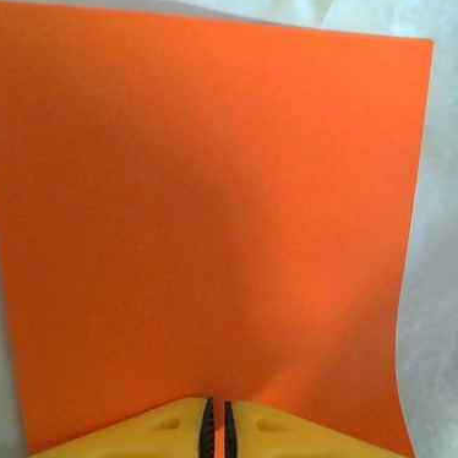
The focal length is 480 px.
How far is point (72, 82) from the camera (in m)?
0.06
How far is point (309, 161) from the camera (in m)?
0.09
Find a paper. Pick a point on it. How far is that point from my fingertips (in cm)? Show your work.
Where the fingertips would meet: at (219, 422), depth ≈ 9.4 cm
Paper: at (202, 180), depth ≈ 7.9 cm
Ahead = object depth - fingertip depth = 7.9 - 9.4 = -1.5 cm
Right of the fingertips ≈ -0.3 cm
Down from the fingertips ≈ -4.5 cm
Straight-line distance = sqrt(ahead^2 + right^2 + down^2) = sqrt((-1.5)^2 + (-0.3)^2 + (-4.5)^2) = 4.8 cm
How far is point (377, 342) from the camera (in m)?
0.12
